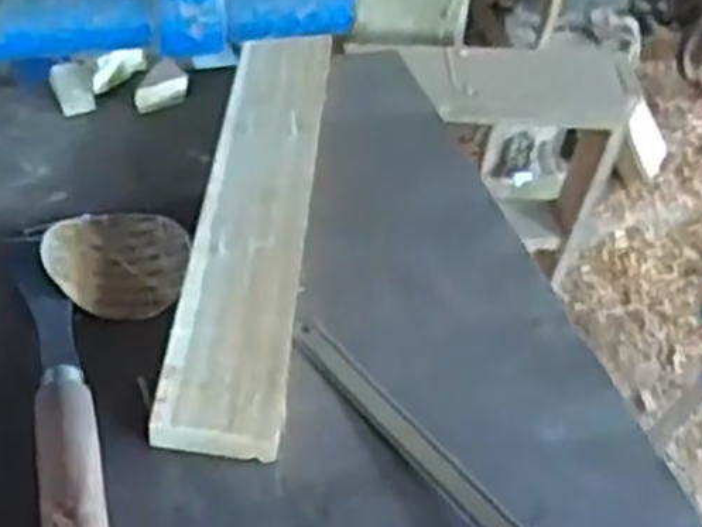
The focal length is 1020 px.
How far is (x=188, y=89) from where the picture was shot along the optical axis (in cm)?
74.4

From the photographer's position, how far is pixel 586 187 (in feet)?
4.542

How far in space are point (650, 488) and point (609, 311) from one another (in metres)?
1.313

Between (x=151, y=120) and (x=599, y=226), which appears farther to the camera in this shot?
(x=599, y=226)

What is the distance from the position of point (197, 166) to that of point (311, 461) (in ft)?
0.831

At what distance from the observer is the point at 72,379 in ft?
1.707

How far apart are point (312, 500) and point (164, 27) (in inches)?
9.78

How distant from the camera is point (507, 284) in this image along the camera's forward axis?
0.638 metres

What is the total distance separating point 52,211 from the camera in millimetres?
644

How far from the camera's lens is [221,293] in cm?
57.9

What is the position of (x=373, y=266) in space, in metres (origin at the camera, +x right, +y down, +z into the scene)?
(0.013, 0.002, 0.635)

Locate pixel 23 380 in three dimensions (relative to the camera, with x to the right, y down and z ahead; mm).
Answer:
(-175, 63, 533)

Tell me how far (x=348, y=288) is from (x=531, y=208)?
0.880 metres

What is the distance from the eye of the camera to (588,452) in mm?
547

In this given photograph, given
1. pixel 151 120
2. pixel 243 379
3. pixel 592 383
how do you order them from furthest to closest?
pixel 151 120
pixel 592 383
pixel 243 379

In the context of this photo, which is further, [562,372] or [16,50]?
[562,372]

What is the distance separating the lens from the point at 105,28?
14.87 inches

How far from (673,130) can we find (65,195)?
5.557 ft

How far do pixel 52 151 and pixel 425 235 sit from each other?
259mm

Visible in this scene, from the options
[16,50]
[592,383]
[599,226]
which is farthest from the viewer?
[599,226]

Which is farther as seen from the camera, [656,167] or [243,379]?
[656,167]

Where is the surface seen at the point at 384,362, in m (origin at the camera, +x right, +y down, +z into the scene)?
(0.019, 0.056, 0.576)

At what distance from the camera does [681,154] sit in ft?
6.692
